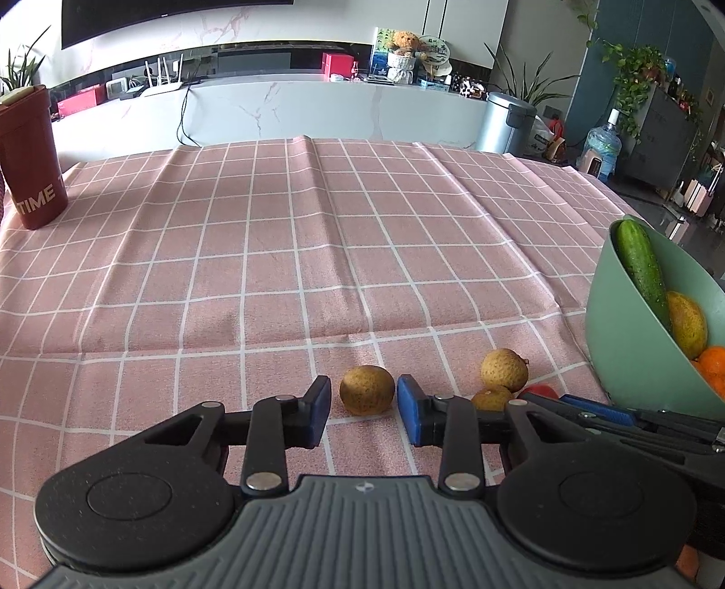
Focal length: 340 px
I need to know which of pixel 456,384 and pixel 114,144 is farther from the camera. Pixel 114,144
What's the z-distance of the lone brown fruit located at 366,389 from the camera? 0.156 m
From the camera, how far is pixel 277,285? 0.223 m
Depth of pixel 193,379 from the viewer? 0.165 m
